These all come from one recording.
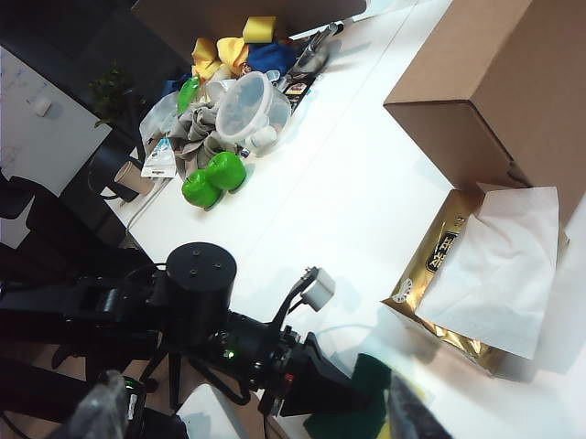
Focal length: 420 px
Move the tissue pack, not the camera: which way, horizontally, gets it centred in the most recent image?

Left.

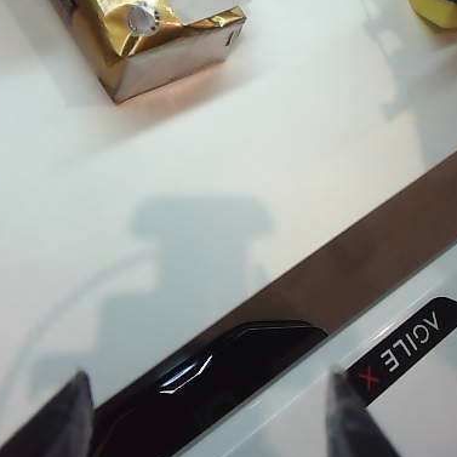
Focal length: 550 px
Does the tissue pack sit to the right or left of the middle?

Left.

